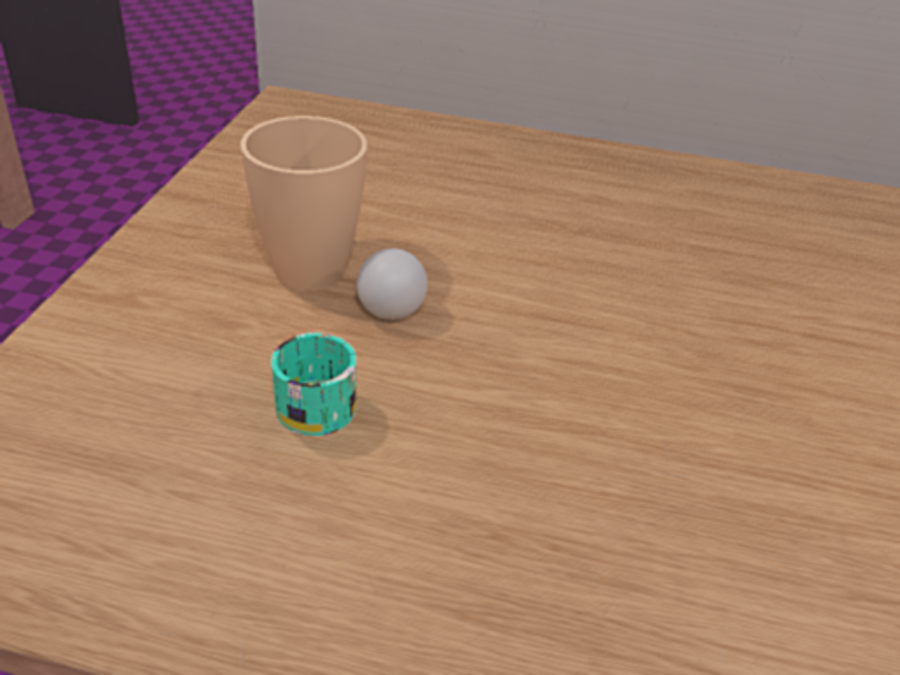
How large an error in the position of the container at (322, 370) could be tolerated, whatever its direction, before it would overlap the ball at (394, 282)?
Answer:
~7.0 cm
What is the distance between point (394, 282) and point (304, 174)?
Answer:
~10.5 cm
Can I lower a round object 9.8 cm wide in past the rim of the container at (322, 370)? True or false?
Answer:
False
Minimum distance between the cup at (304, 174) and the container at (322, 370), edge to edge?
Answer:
~10.1 cm
